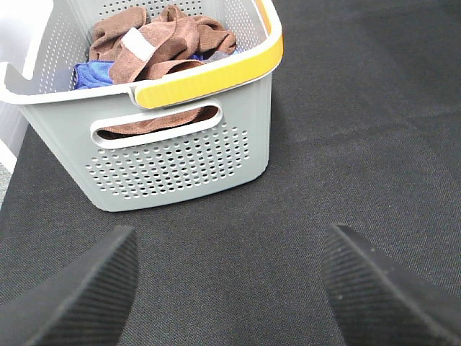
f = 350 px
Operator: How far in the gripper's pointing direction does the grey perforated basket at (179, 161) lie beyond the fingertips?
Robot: 10.1 inches.
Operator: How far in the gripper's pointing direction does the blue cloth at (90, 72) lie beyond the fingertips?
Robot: 16.0 inches.
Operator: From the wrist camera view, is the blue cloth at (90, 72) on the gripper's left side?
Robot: Yes.
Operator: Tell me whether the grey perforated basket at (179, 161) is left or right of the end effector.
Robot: Left.
